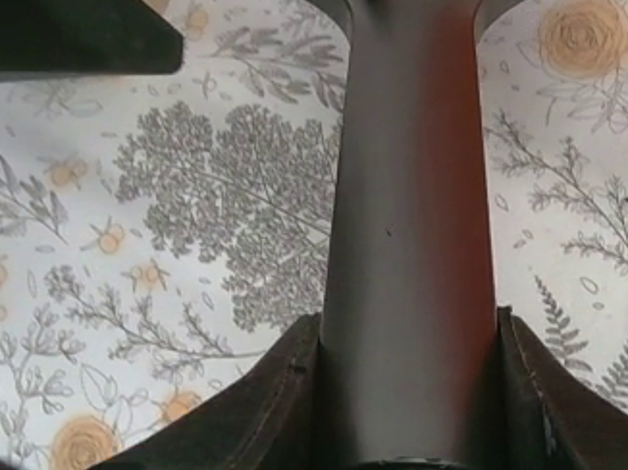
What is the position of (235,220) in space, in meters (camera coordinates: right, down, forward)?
(-0.036, -0.007, 0.367)

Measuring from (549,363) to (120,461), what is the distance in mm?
63

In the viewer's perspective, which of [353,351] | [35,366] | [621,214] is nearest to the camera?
[353,351]

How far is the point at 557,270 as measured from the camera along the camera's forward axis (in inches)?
12.12

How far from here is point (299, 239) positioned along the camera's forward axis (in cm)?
35.4

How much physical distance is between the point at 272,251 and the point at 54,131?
0.14 metres

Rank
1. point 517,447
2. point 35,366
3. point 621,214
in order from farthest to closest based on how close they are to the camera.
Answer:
1. point 35,366
2. point 621,214
3. point 517,447

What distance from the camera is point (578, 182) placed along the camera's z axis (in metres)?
0.31

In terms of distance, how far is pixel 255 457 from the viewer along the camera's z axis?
8.3 cm

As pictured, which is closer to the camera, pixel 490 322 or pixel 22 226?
pixel 490 322

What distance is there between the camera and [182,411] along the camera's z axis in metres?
0.36

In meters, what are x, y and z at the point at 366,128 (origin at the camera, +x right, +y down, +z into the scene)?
(0.011, -0.022, 0.158)

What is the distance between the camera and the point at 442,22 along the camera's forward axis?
17.4 centimetres

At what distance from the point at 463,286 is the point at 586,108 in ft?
0.69

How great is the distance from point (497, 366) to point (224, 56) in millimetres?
288

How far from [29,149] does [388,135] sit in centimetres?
31.2

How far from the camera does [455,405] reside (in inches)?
4.75

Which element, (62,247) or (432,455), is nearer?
(432,455)

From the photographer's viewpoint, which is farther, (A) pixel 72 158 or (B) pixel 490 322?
(A) pixel 72 158

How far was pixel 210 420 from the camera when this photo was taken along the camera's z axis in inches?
3.72

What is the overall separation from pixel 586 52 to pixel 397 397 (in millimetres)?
246

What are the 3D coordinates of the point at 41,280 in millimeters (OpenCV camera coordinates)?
(-135, 23, 402)

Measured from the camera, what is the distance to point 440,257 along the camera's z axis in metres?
0.14
